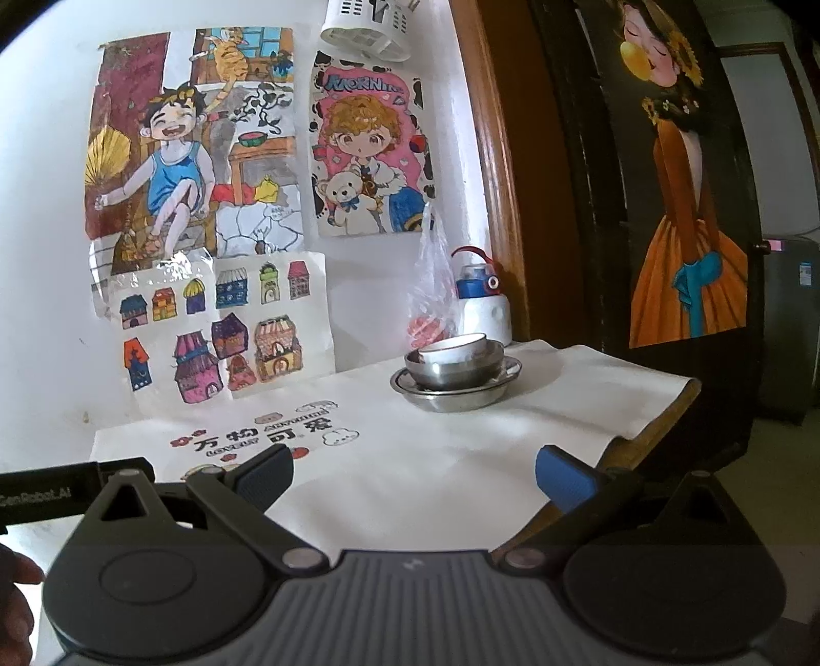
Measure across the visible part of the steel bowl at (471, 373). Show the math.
Actual size: about 11.8 cm
Edge pixels: (410, 374), (503, 360)
Size in pixels = sqrt((503 - 410)^2 + (374 - 360)^2) = 94 px
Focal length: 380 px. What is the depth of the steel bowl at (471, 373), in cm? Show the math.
Distance from the camera = focal length * actual size / size in pixels = 380 * 11.8 / 94 = 47.7 cm
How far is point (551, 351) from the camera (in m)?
0.639
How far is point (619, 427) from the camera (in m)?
0.344
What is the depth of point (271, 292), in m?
0.610
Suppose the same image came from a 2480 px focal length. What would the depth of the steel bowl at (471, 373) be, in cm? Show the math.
Distance from the camera = focal length * actual size / size in pixels = 2480 * 11.8 / 94 = 311.3 cm
